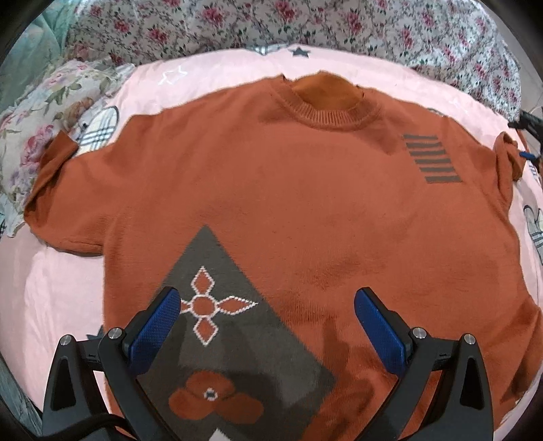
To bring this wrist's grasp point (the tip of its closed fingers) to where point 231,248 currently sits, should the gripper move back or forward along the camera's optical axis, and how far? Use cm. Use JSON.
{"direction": "forward", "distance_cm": 3.2}

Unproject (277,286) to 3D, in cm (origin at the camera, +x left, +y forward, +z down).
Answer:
(-0.7, 14.9, 4.3)

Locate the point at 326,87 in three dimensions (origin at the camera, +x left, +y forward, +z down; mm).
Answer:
(-80, 225, -186)

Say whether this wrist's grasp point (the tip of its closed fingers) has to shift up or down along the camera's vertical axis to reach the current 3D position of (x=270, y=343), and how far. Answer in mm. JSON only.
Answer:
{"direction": "down", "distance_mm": 45}

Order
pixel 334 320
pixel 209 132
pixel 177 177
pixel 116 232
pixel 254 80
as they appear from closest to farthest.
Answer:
1. pixel 334 320
2. pixel 116 232
3. pixel 177 177
4. pixel 209 132
5. pixel 254 80

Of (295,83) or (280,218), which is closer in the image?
(280,218)

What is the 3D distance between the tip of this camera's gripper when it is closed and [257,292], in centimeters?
2.1

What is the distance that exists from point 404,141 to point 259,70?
0.824 ft

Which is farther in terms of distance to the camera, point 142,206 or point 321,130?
point 321,130

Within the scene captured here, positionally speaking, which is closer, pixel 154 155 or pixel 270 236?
pixel 270 236

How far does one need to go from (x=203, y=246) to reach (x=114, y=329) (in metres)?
0.103

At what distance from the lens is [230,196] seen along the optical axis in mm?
184

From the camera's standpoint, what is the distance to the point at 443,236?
161 millimetres

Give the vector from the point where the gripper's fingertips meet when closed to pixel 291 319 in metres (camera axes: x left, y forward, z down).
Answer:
(-0.017, 0.007, 0.031)

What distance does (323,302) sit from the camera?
0.143m

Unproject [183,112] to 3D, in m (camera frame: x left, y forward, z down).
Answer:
(0.112, 0.232, -0.154)

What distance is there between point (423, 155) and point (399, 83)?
0.675 feet

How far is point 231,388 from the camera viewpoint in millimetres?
112

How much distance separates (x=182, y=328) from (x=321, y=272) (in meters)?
0.113

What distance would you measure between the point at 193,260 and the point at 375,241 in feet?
0.508

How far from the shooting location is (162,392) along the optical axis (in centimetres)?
10.6

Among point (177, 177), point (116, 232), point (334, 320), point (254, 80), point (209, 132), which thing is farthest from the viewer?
point (254, 80)

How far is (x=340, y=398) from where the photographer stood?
10.6 cm

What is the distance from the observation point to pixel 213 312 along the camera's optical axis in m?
0.139

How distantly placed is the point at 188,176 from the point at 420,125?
1.075ft

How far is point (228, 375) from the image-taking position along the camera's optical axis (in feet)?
0.385

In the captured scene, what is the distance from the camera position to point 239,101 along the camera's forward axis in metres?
0.232
